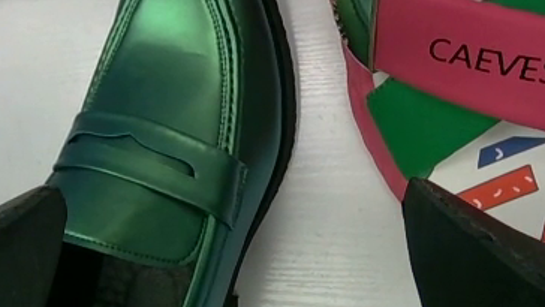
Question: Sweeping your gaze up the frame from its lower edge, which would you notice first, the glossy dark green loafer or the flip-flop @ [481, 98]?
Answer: the glossy dark green loafer

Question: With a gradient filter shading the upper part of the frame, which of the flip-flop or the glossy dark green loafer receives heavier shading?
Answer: the flip-flop

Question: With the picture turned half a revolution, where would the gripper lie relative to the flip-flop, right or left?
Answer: right

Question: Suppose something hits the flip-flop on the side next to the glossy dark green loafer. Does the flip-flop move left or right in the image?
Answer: right

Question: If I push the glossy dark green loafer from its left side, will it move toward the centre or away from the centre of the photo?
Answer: toward the centre

